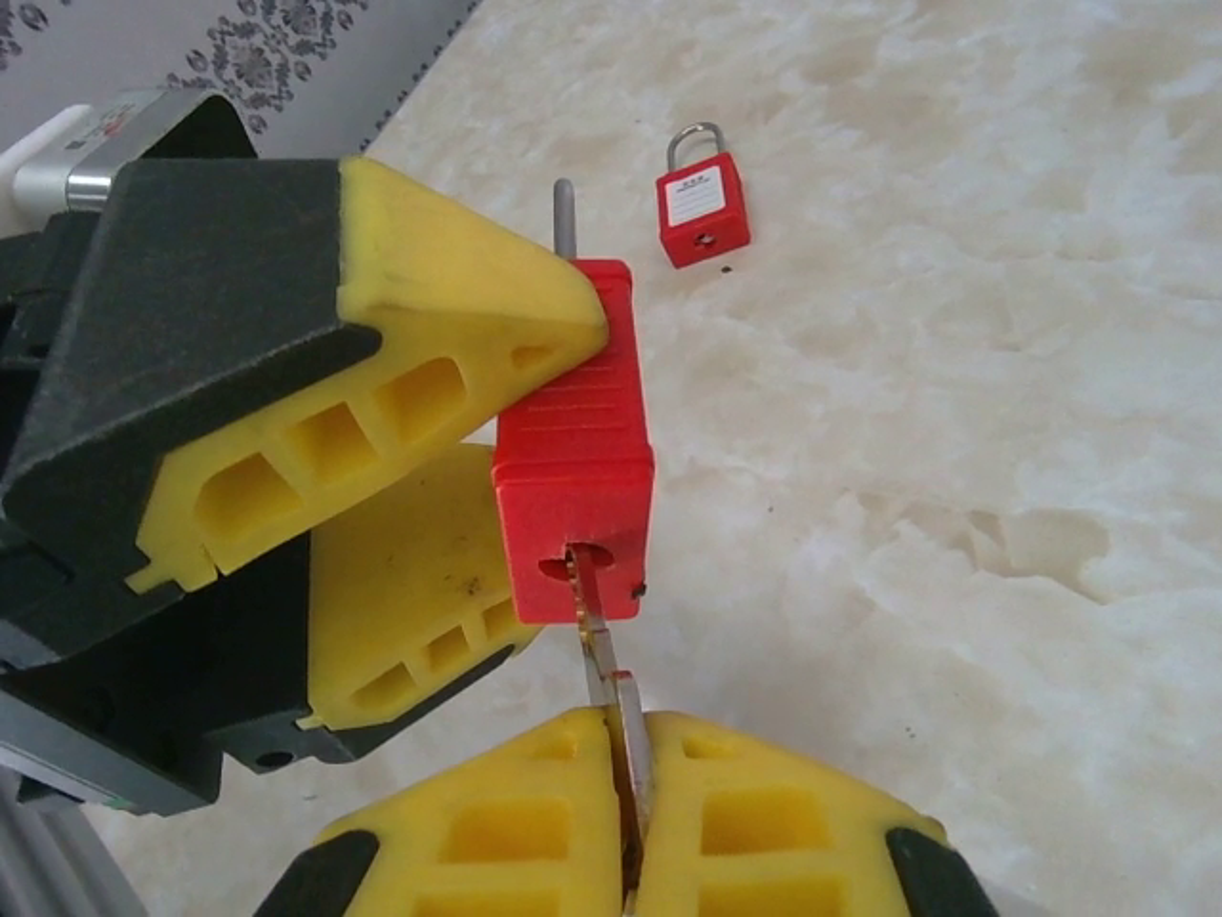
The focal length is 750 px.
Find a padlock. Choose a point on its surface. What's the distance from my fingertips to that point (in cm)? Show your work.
Where the fingertips would meet: pixel (616, 750), depth: about 9.3 cm
Padlock: pixel (701, 205), depth: about 34.6 cm
Forward = object depth - fingertip depth = 34.6 - 9.3 = 25.3 cm
Right of the fingertips: about 4.1 cm
Down from the fingertips: about -15.6 cm
Straight-line distance = sqrt(forward^2 + right^2 + down^2) = sqrt(25.3^2 + 4.1^2 + (-15.6)^2) = 30.0 cm
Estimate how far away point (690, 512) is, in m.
0.294
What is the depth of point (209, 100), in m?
0.149
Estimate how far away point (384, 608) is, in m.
0.124
